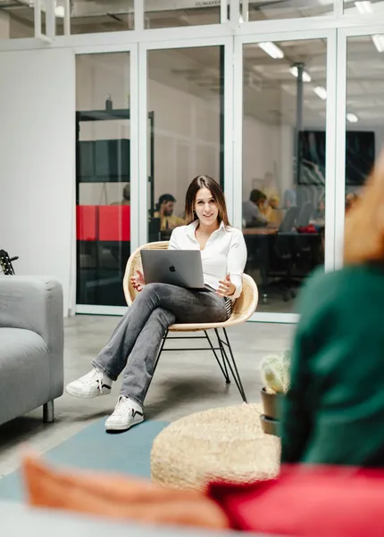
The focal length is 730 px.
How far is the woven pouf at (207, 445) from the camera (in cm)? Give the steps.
Endpoints: (149, 456), (279, 439)
Real size ≈ 36.9 cm
Apparent size = √((279 − 149)² + (456 − 439)²) = 131 px
Depth = focal length × real size ÷ apparent size = 730 × 36.9 ÷ 131 = 205.6 cm
